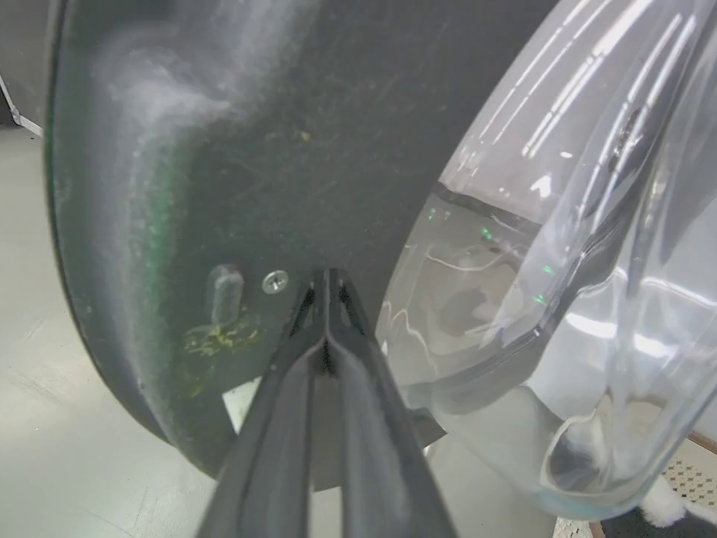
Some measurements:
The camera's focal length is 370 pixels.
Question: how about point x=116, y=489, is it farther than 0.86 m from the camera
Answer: No

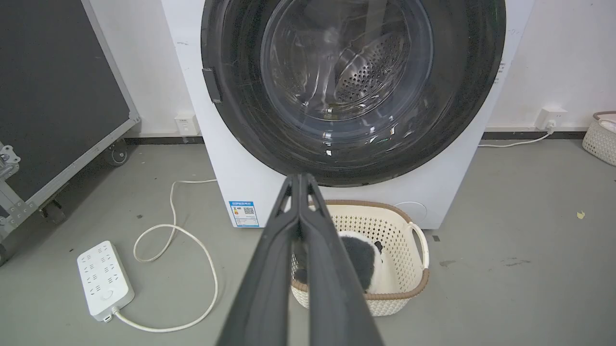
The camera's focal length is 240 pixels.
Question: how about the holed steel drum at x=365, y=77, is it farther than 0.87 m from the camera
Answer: No

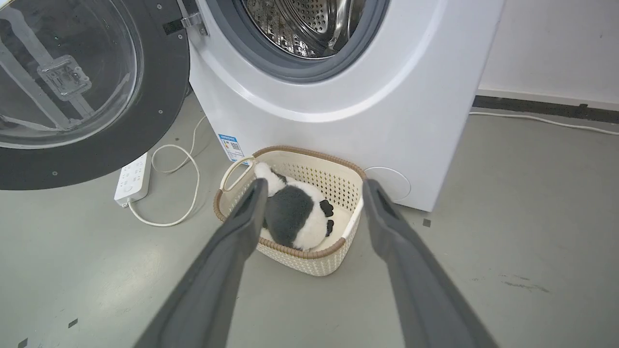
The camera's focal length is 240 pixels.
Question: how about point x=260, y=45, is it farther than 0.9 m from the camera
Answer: No

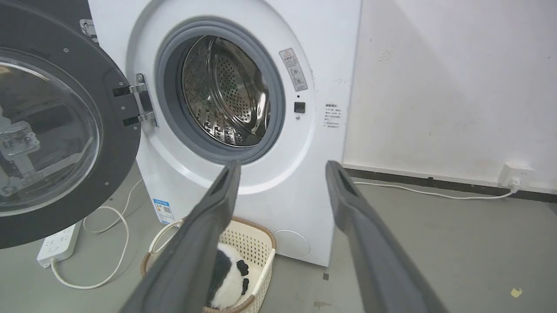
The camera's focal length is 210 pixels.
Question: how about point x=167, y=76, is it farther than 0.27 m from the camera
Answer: Yes

